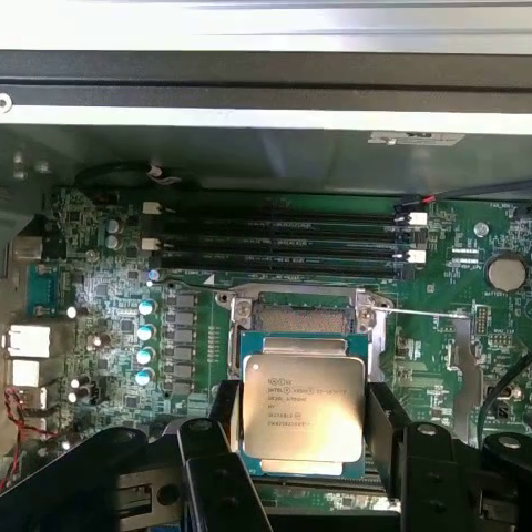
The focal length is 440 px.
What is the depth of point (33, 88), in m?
0.111
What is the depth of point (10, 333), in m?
0.240
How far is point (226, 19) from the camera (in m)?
0.105
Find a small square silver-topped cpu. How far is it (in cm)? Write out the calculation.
Location: (304, 401)
Opposite edges: (302, 460), (304, 356)
Apparent size = √((304 - 302)² + (460 - 356)²) = 104 px
Real size ≈ 3.4 cm
Depth = focal length × real size / apparent size = 440 × 3.4 / 104 = 14.4 cm
